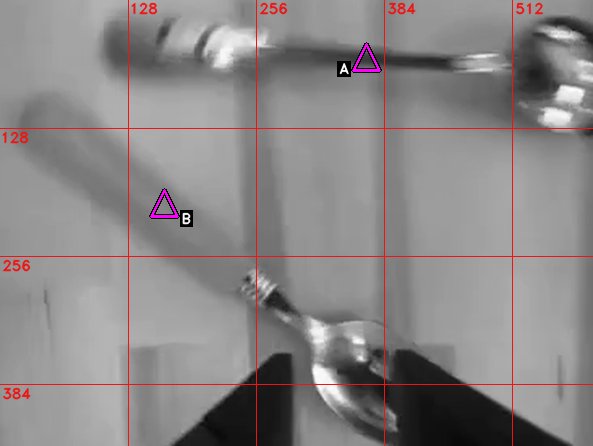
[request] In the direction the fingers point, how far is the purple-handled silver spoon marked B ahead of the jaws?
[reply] Still 6.7 cm.
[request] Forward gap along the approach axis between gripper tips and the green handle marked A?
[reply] 8.0 cm along the approach axis.
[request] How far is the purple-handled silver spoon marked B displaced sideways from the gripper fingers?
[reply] Something like 5.2 cm to the left.
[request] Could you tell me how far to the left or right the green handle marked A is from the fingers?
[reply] Should be 1.2 cm to the right.
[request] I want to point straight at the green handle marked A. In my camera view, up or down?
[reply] It has to go up to point at the green handle marked A.
